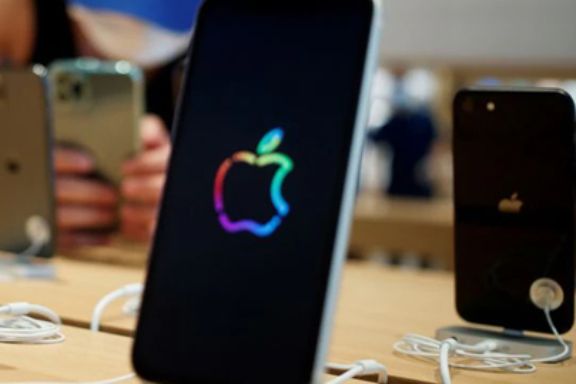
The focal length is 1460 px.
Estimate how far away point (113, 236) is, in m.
1.332
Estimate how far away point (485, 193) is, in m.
0.868
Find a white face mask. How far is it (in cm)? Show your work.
Location: (129, 37)
Edge pixels: (70, 17), (183, 53)
Apparent span = sqrt((183 - 70)^2 + (53 - 17)^2) = 119 px
True span: about 11.7 cm
Distance = focal length * true span / apparent span = 1460 * 11.7 / 119 = 143.5 cm
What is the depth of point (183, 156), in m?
0.626
